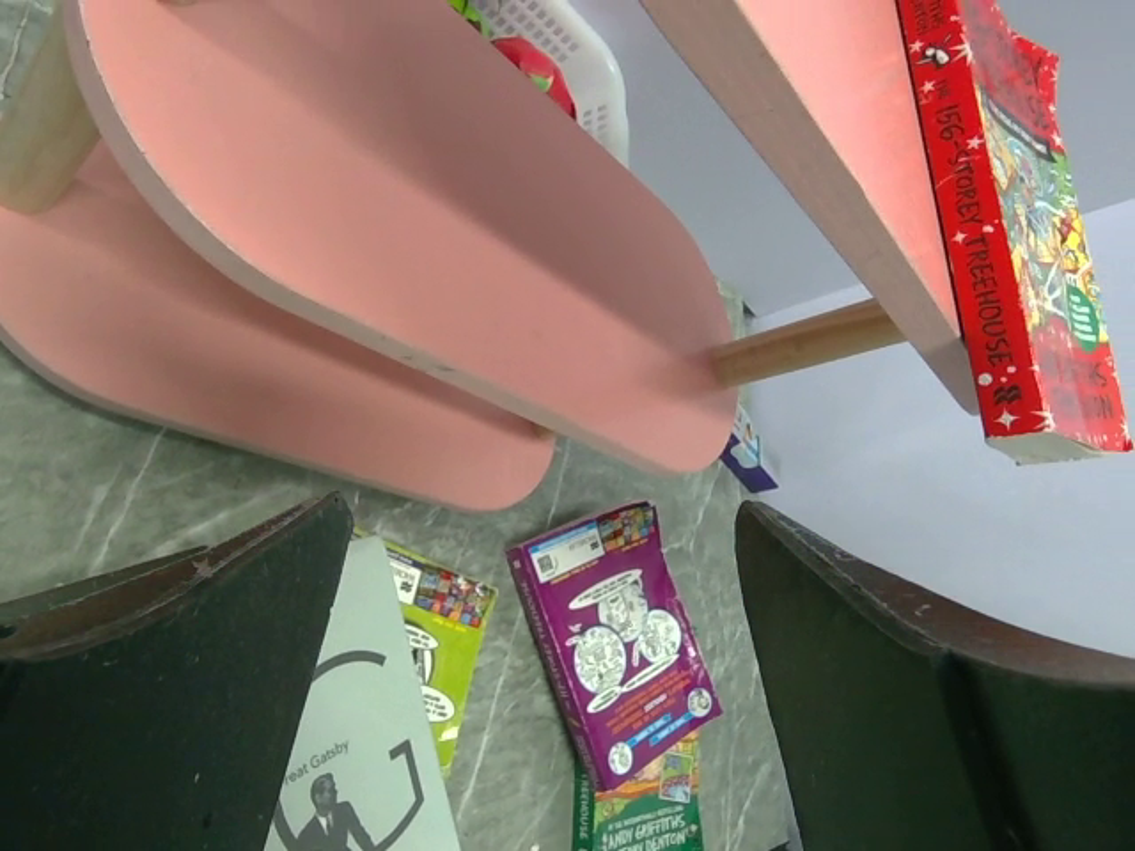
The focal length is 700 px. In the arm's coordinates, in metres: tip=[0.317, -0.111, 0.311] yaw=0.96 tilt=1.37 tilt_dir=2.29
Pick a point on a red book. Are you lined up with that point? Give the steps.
Red book: at (1022, 273)
Going straight down, the gripper lands at: (285, 565)
Offset right in the image ≈ 0.150 m
Offset up in the image ≈ 0.104 m
Image right, in the arm's axes = (cos(yaw), sin(yaw)) = (cos(0.96), sin(0.96)) = (0.574, 0.819)
Image up, in the arm's axes = (-sin(yaw), cos(yaw)) = (-0.819, 0.574)
Move = offset right × image right + offset up × image up = 0.150 × (0.574, 0.819) + 0.104 × (-0.819, 0.574) = (0.001, 0.183) m
Target = tip + move = (0.317, -0.111) + (0.001, 0.183) = (0.318, 0.072) m
Length of the move = √(0.001² + 0.183²) = 0.183 m
Lined up (within 0.02 m)? 0.183 ≥ 0.02, so no
